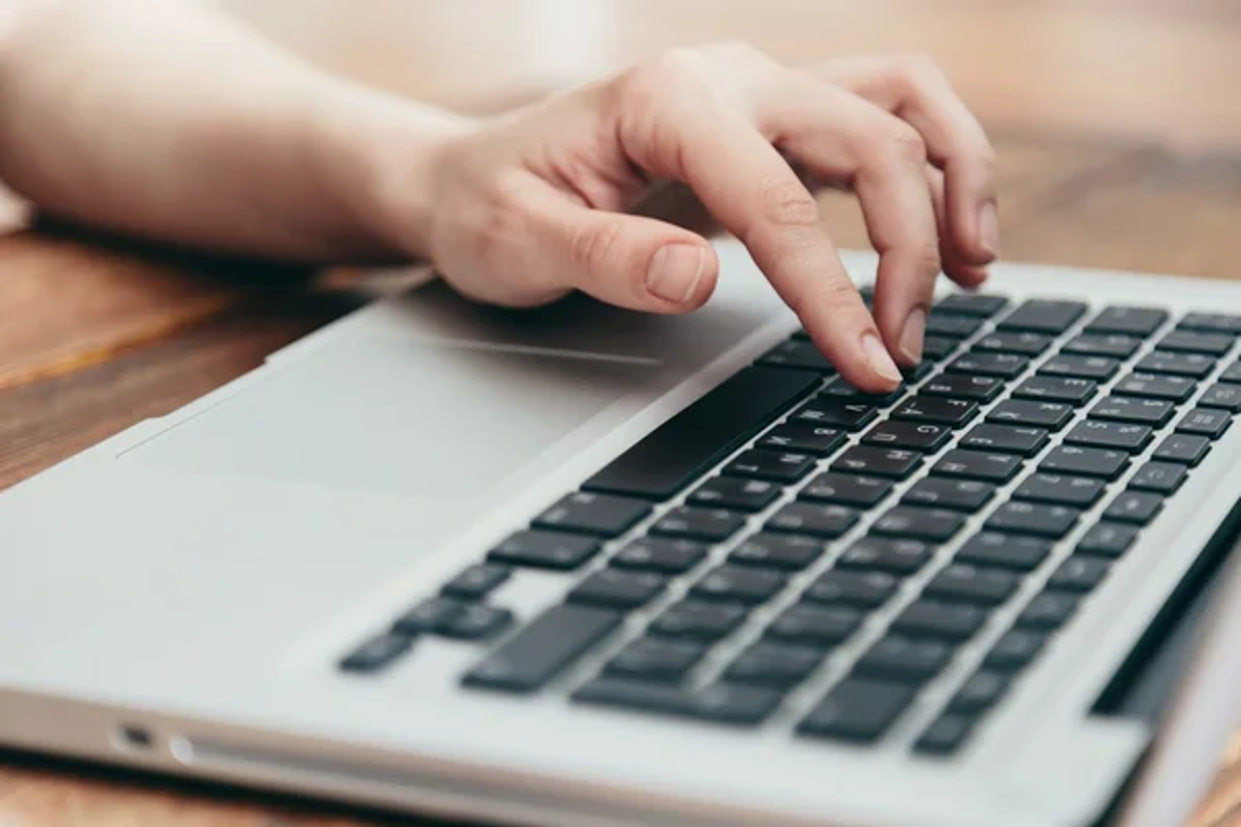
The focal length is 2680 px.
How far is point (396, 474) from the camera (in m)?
0.554
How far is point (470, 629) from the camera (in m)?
0.471
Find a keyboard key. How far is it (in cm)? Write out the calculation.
Pixel: (542, 648)
Edges: (466, 685), (619, 613)
Size in pixels = √((619 - 466)² + (685 - 613)²) = 169 px
Actual size ≈ 2.9 cm
Distance = focal length · actual size / size in pixels = 2680 · 2.9 / 169 = 46.0 cm
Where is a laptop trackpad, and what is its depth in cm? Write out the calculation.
Pixel: (402, 418)
Edges: (125, 455), (650, 377)
Size in pixels = √((650 - 125)² + (455 - 377)²) = 531 px
Actual size ≈ 12.0 cm
Distance = focal length · actual size / size in pixels = 2680 · 12.0 / 531 = 60.6 cm
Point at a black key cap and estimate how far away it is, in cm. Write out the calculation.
Pixel: (704, 433)
Edges: (586, 488), (809, 373)
Size in pixels = √((809 - 586)² + (488 - 373)²) = 251 px
Actual size ≈ 5.4 cm
Distance = focal length · actual size / size in pixels = 2680 · 5.4 / 251 = 57.7 cm
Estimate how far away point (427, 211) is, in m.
0.715
